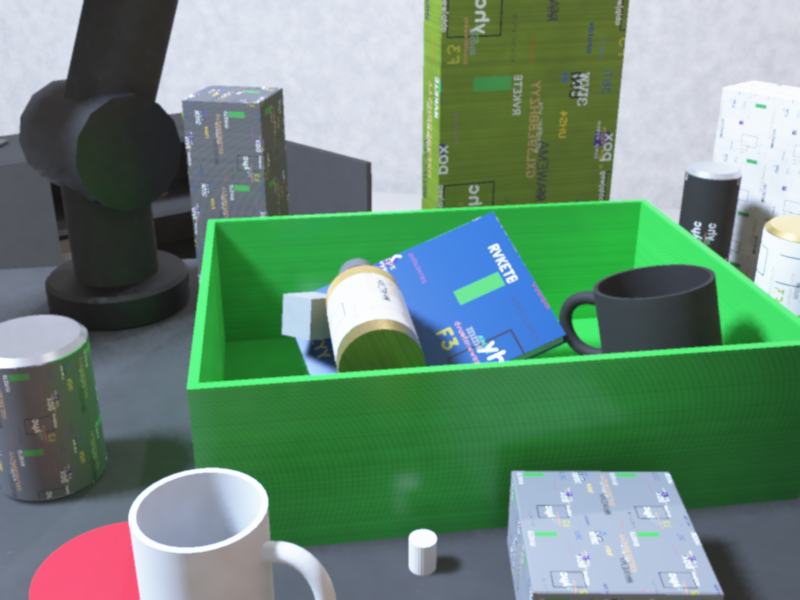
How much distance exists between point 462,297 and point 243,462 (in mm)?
237

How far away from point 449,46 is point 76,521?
1.745ft

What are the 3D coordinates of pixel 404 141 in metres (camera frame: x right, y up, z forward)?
(0.020, 0.717, 4.113)

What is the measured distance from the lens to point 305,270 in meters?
0.818

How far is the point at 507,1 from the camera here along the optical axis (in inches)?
33.74

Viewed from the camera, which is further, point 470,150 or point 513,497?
point 470,150

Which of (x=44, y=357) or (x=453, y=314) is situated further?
(x=453, y=314)

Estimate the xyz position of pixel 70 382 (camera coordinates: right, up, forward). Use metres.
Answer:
(-0.216, -0.054, 0.597)

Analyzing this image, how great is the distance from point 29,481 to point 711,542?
0.450 meters

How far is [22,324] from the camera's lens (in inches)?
24.47

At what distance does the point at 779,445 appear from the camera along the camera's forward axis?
603 millimetres

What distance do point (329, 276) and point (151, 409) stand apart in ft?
0.647

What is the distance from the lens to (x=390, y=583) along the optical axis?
547 mm

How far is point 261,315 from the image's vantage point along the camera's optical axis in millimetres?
829

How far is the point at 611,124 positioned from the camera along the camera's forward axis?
939mm

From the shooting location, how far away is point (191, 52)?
4128 mm

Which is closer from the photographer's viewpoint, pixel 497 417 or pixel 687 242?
pixel 497 417
